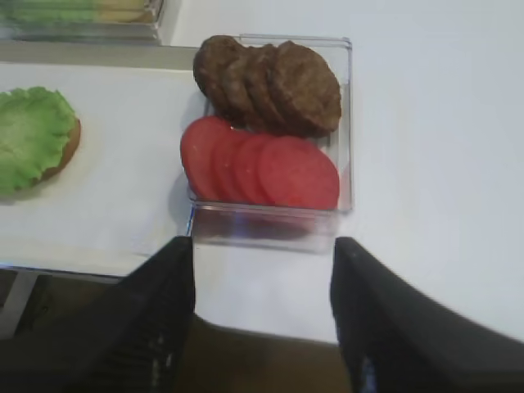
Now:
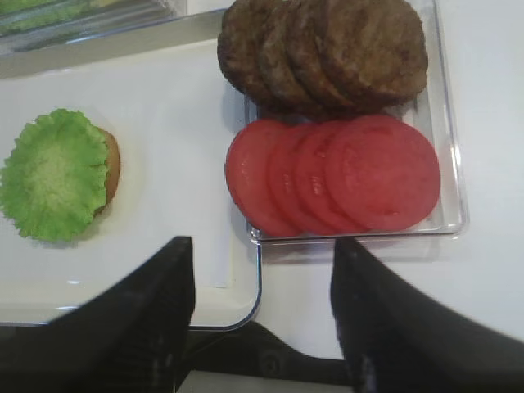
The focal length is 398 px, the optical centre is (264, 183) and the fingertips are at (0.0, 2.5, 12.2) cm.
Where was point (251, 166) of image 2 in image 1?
[202, 145]
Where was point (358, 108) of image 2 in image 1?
[288, 127]
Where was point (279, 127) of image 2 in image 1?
[227, 128]
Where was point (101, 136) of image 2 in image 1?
[71, 112]
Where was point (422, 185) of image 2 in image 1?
[325, 192]
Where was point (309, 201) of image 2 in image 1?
[242, 182]
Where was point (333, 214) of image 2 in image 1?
[258, 196]
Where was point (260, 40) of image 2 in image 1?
[227, 64]
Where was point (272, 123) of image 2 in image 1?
[223, 123]
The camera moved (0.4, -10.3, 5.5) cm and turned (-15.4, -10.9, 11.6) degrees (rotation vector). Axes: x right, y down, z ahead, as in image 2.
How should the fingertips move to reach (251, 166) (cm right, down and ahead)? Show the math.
Same point in image 1: (202, 145)
Lens distortion: small
With the camera's turn undone = (202, 145) rotated by (15.4, 10.9, -11.6) degrees = (259, 40)
Disparity in y = 40 - 166 = -126 px
Pixels from centre = 40 - 183 = -143 px
Depth = (focal length * move down - pixels from centre * move ahead) / disparity = (398 * (-10.3) - (-143) * 5.5) / (-126) = (-4099.4 - (-786.5)) / (-126) = -3312.9 / (-126) = 26.3 cm
Right of the camera = (x - centre x) * depth / focal length = (251 - 264) * 26.3 / 398 = -0.9 cm
Down from the camera = (y - centre y) * depth / focal length = (166 - 183) * 26.3 / 398 = -1.1 cm
From the fingertips = (right, down, depth) - fingertips = (-0.9, -1.1, 26.3) - (0.0, 2.5, 12.2) = (-0.9, -3.6, 14.1) cm
Between the fingers? no
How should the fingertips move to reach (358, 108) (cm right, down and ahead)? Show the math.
Same point in image 1: (288, 127)
Lens distortion: small
With the camera's turn undone = (288, 127) rotated by (15.4, 10.9, -11.6) degrees = (346, -5)
Disparity in y = -5 - 108 = -113 px
Pixels from centre = -5 - 183 = -188 px
Depth = (focal length * move down - pixels from centre * move ahead) / disparity = (398 * (-10.3) - (-188) * 5.5) / (-113) = (-4099.4 - (-1034)) / (-113) = -3065.4 / (-113) = 27.1 cm
Right of the camera = (x - centre x) * depth / focal length = (358 - 264) * 27.1 / 398 = 6.4 cm
Down from the camera = (y - centre y) * depth / focal length = (108 - 183) * 27.1 / 398 = -5.1 cm
From the fingertips = (right, down, depth) - fingertips = (6.4, -5.1, 27.1) - (0.0, 2.5, 12.2) = (6.4, -7.6, 14.9) cm
Between the fingers? no
